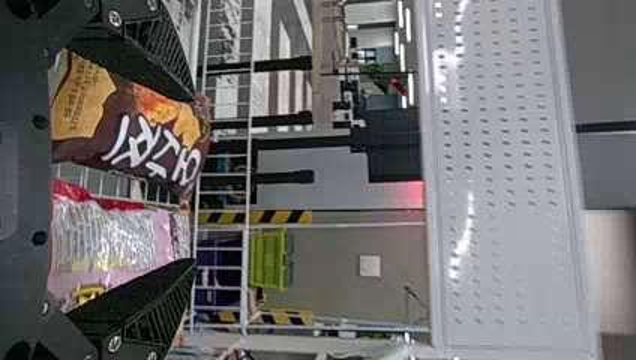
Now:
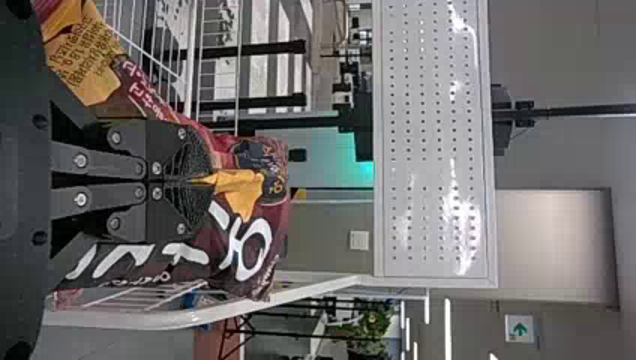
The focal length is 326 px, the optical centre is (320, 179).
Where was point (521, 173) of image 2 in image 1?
hidden
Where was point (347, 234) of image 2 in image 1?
[356, 260]
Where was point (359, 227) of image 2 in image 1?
[371, 251]
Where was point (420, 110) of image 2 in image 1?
[481, 129]
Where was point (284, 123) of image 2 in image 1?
[290, 143]
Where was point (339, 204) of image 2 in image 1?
[349, 228]
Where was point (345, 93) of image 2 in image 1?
[345, 111]
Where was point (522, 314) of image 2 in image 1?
hidden
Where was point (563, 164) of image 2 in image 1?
[584, 182]
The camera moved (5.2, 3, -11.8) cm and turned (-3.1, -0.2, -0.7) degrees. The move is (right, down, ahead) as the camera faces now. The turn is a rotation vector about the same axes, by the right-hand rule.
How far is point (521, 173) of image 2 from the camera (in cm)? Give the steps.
In image 1: hidden, so can't triangulate
Depth by eye ≈ 240.9 cm
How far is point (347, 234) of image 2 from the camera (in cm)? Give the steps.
In image 1: (356, 260)
Lens distortion: small
Corrected for the turn = (356, 260) rotated by (3.1, 0.2, 0.7) degrees = (356, 242)
Parallax in x = 356 − 347 = 9 px, too small to triangulate
Depth by eye ≈ 196.9 cm
